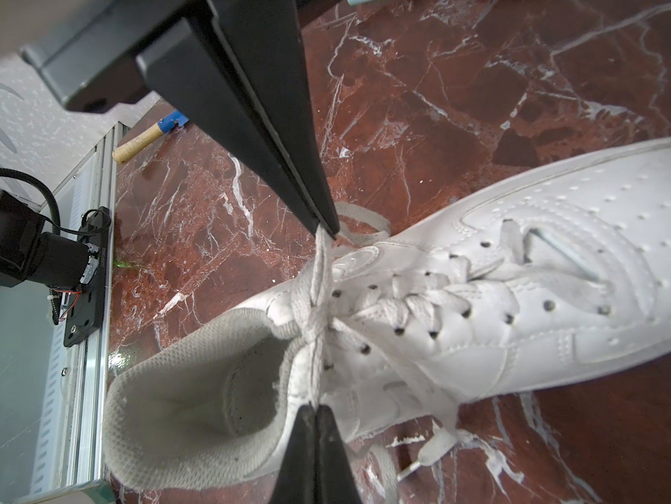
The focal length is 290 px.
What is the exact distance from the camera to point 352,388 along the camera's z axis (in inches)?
4.01

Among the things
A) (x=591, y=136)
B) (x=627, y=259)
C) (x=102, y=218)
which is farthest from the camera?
(x=102, y=218)

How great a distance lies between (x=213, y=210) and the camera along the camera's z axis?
0.320 m

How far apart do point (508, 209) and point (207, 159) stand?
345mm

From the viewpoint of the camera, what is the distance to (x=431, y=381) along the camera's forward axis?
0.360 ft

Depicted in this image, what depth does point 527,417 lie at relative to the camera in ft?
0.504

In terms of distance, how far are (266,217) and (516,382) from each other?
0.226 meters

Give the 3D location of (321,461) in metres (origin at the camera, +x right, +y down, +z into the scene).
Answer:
(-0.004, 0.047, 0.069)

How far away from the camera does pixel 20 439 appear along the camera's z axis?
338mm

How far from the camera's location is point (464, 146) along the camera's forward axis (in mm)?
215

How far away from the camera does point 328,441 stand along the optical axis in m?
0.075

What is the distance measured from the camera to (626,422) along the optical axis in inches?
5.52

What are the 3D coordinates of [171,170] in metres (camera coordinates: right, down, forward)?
(-0.236, -0.109, 0.393)

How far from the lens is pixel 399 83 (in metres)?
0.261

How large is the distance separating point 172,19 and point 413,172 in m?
0.185

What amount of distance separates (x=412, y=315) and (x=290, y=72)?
83 millimetres

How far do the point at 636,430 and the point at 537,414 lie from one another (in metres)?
0.035

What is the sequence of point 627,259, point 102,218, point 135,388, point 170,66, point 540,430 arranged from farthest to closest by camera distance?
point 102,218
point 540,430
point 135,388
point 627,259
point 170,66

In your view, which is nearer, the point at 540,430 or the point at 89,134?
the point at 540,430

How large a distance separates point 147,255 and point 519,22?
1.414 feet

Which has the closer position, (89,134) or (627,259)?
(627,259)

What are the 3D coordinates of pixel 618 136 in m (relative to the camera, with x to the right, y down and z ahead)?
(0.158, -0.061, 0.178)

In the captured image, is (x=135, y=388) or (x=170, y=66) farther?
(x=135, y=388)
